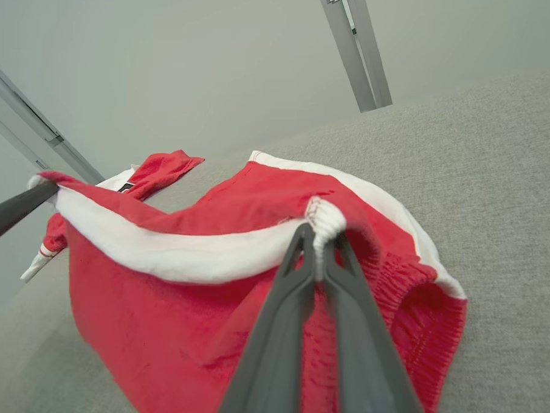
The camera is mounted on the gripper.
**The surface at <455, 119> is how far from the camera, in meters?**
Roughly 0.253 meters.

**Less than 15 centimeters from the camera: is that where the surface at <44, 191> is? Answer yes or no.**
No.

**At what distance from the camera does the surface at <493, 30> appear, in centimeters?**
Roughly 47.5 centimeters.

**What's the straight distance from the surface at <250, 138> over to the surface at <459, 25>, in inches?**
Roughly 21.2 inches.

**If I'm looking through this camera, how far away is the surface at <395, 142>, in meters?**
Roughly 0.270 meters.

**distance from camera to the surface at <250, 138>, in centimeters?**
Roughly 83.6 centimeters.

